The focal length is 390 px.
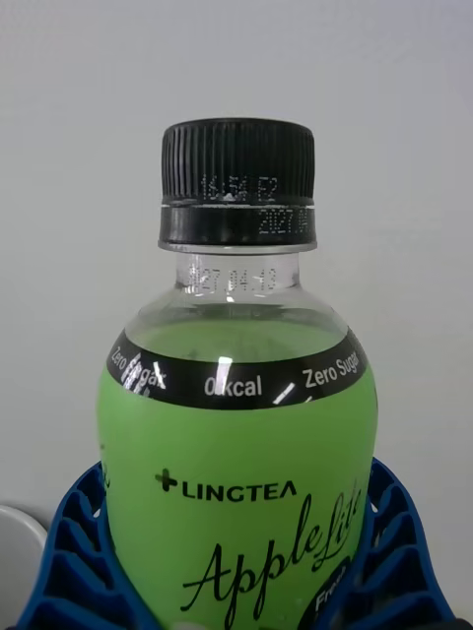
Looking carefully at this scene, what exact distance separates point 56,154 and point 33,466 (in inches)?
7.02

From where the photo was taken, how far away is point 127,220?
200 mm

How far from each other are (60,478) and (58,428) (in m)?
0.03

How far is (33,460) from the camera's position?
0.745 feet

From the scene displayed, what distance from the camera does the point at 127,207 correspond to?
0.20m

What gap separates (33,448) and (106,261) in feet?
0.40

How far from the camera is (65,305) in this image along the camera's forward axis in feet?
0.68

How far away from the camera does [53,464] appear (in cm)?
22.7

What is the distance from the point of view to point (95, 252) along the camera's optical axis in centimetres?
20.3

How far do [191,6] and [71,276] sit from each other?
5.68 inches

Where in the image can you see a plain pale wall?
(395,99)

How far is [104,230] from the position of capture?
0.661ft

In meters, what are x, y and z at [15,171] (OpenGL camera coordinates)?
(-0.117, 0.077, -0.203)

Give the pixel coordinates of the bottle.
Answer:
(237, 443)

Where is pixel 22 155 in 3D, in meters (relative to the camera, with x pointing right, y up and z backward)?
(-0.112, 0.085, -0.202)

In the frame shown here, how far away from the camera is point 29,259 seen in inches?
8.11
